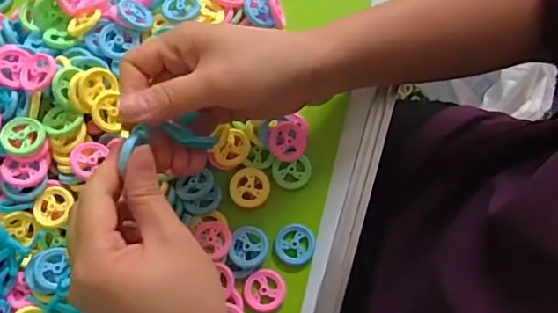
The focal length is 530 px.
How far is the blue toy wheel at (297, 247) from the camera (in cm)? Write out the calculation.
Edges: (294, 223), (294, 266)
True size ~ 3.2 cm
Size in pixels = 266 - 223 = 43 px
Distance from the camera = focal length * true size / size in pixels = 530 * 3.2 / 43 = 39.4 cm
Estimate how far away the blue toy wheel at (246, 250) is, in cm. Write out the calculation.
Edges: (247, 225), (247, 269)
True size ~ 3.2 cm
Size in pixels = 269 - 225 = 44 px
Distance from the camera = focal length * true size / size in pixels = 530 * 3.2 / 44 = 38.5 cm
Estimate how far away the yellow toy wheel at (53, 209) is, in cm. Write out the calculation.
Edges: (53, 185), (53, 228)
True size ~ 3.1 cm
Size in pixels = 228 - 185 = 43 px
Distance from the camera = focal length * true size / size in pixels = 530 * 3.1 / 43 = 38.2 cm
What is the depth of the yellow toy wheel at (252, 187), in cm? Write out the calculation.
Edges: (228, 187), (270, 187)
True size ~ 3.2 cm
Size in pixels = 270 - 228 = 42 px
Distance from the camera = focal length * true size / size in pixels = 530 * 3.2 / 42 = 40.4 cm
